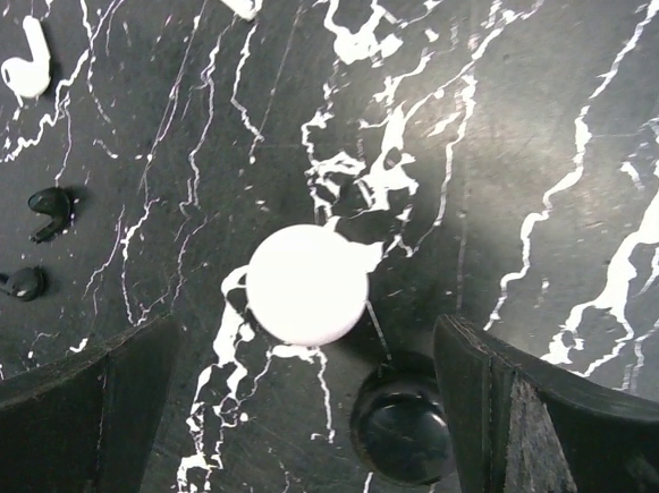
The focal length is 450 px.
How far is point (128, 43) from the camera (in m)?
0.187
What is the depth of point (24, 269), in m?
0.217
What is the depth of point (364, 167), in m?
0.178
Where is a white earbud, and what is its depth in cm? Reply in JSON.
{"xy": [25, 76], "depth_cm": 19.0}
